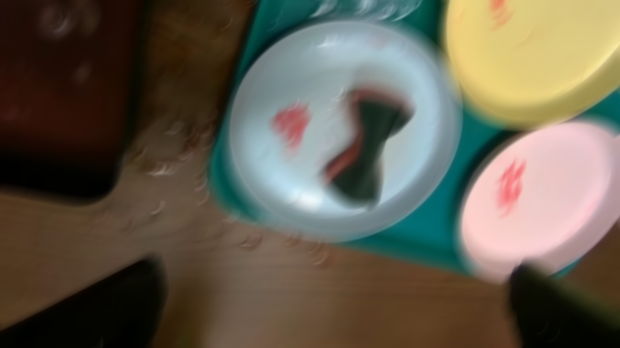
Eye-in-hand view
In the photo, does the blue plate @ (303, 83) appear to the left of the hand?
Yes

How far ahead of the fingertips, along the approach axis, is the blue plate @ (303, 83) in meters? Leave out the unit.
0.200

